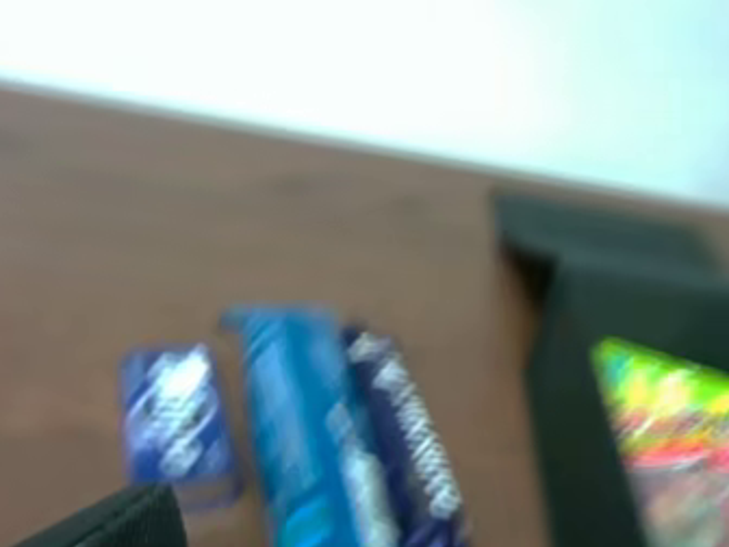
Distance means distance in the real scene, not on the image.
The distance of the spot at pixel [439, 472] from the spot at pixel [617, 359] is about 13.5 centimeters.
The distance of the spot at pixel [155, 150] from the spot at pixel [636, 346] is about 37.4 centimeters.
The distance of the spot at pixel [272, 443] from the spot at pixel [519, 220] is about 32.4 centimeters.
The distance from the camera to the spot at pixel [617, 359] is 37.2 centimeters.
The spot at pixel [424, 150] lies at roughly 64.2 centimeters from the camera.
